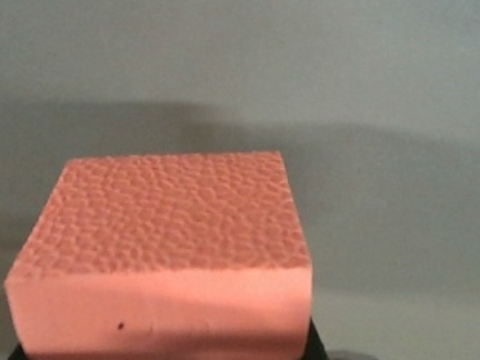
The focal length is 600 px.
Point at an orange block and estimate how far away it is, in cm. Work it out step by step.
Pixel: (160, 279)
Opposite edges: (11, 308), (310, 308)
Apparent size = 310 - 11 = 299 px
Actual size ≈ 5.8 cm
Distance from the camera = focal length · actual size / apparent size = 600 · 5.8 / 299 = 11.6 cm
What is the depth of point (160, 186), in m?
0.148
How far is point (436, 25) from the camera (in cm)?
19.8
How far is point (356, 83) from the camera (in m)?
0.207
